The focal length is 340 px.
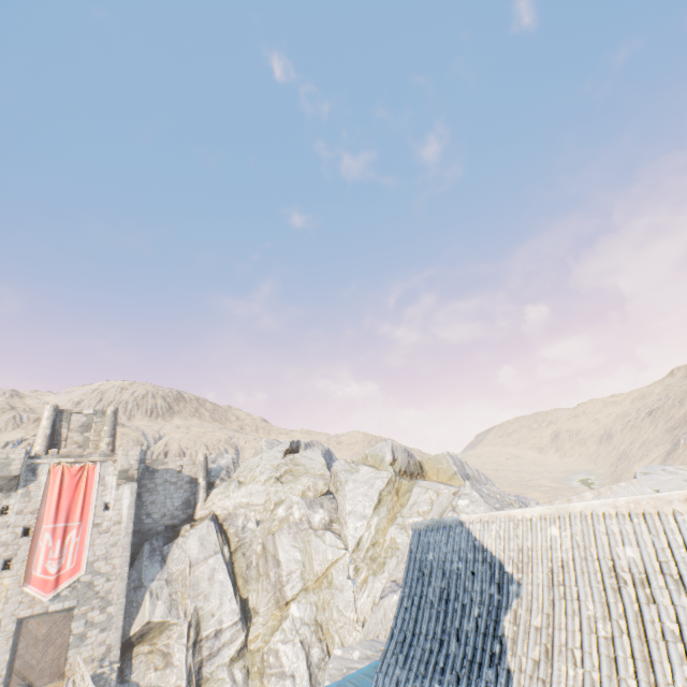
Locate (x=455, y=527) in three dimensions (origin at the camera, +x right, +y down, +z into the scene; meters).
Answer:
(2.61, 4.28, 7.98)

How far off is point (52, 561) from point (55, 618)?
3562 mm

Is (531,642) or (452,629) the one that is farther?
(452,629)

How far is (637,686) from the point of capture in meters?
4.32

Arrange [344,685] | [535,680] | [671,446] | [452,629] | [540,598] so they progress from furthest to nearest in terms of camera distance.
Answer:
1. [671,446]
2. [344,685]
3. [452,629]
4. [540,598]
5. [535,680]

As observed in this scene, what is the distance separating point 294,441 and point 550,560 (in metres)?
40.3

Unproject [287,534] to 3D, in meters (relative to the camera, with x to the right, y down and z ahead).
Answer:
(-4.77, 16.13, 29.08)

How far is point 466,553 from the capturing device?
24.0 ft

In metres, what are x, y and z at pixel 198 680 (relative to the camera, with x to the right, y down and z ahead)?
(-10.11, 23.39, 23.88)

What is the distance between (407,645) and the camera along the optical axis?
677 centimetres

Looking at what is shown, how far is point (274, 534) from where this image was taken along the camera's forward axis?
97.0ft

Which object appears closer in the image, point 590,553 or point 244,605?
point 590,553

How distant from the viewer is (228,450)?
6925 centimetres

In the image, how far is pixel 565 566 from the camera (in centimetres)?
576

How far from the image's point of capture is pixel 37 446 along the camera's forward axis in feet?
98.4

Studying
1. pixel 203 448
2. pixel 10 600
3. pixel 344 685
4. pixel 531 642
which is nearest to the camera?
pixel 531 642

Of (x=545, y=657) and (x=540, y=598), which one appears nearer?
(x=545, y=657)

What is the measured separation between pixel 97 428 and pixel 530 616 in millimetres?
39006

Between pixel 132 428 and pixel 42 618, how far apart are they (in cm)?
5647

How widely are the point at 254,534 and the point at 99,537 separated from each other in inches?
477

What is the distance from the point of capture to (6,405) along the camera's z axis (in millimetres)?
73938

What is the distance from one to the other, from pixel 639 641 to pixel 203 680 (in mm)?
30830

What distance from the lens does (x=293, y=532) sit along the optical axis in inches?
1145
